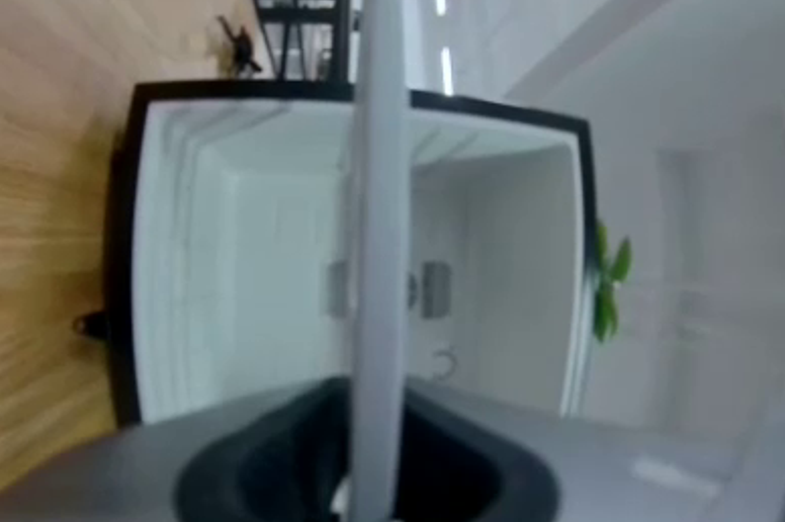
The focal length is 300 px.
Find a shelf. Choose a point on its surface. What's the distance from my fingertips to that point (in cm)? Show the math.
Where the fingertips would meet: at (375, 364), depth ≈ 11.0 cm
Shelf: at (375, 112), depth ≈ 7.6 cm
Ahead = object depth - fingertip depth = 7.6 - 11.0 = -3.4 cm
Right of the fingertips ≈ -0.3 cm
Down from the fingertips ≈ -8.2 cm
Distance = √(ahead² + right² + down²) = √((-3.4)² + (-0.3)² + (-8.2)²) = 8.9 cm
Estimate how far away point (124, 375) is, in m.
0.215
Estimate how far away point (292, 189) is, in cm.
43.3
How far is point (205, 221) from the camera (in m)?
0.344
